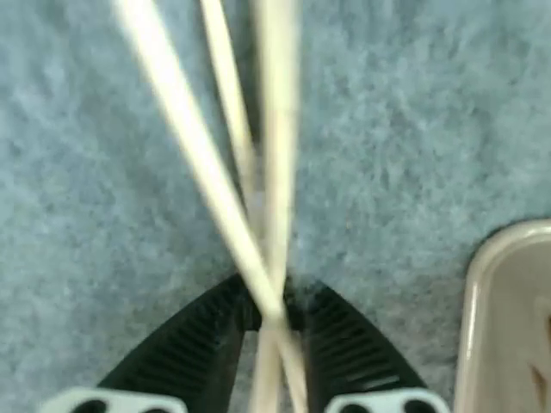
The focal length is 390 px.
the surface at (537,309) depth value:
0.10 m
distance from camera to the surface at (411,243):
0.12 m
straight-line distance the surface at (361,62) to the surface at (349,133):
0.02 m
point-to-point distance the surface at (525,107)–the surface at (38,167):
0.14 m
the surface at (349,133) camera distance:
0.11 m
